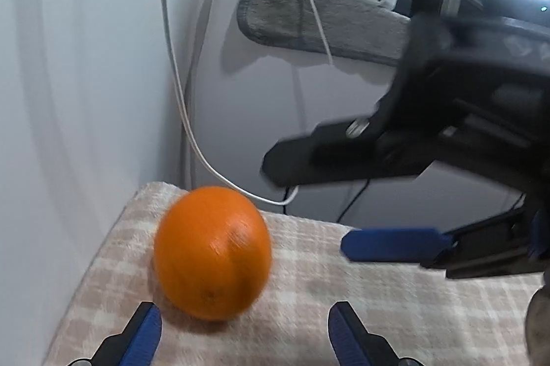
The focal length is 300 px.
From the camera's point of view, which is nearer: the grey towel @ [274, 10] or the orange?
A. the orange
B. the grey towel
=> A
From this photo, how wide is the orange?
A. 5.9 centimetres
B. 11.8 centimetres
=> A
